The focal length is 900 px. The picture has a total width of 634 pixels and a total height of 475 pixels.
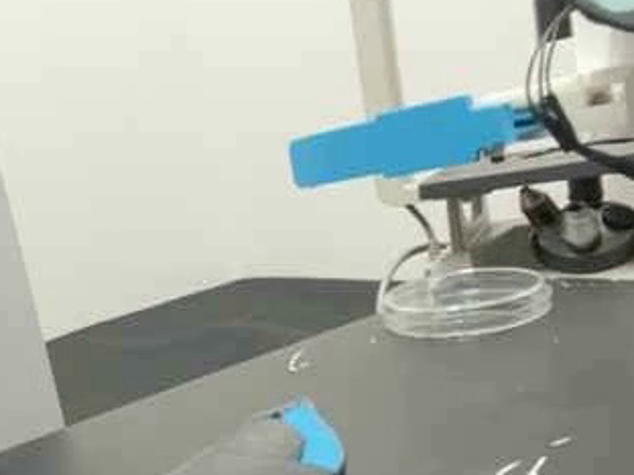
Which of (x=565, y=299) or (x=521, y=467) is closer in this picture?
(x=521, y=467)

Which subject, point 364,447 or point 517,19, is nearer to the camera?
point 364,447

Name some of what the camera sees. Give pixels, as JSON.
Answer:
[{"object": "petri dish", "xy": [466, 297]}]

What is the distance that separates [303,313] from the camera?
1.008 metres

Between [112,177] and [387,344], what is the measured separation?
0.828m

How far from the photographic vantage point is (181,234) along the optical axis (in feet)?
4.185

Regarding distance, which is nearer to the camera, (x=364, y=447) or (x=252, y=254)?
(x=364, y=447)

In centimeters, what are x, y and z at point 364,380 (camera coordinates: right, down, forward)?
(2.0, 6.1, 39.0)

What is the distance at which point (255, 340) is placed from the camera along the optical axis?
0.930m

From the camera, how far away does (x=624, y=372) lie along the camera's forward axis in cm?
35.4

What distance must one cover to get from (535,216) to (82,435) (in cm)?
39.7

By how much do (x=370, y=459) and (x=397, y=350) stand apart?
12.6 cm

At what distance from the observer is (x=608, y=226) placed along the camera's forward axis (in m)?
0.656

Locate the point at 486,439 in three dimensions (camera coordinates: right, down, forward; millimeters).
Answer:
(56, 68, 309)

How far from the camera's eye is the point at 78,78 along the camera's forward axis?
1170mm

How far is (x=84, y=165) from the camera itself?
3.837 feet

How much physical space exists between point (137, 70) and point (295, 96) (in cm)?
22.0

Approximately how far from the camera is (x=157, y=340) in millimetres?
1005
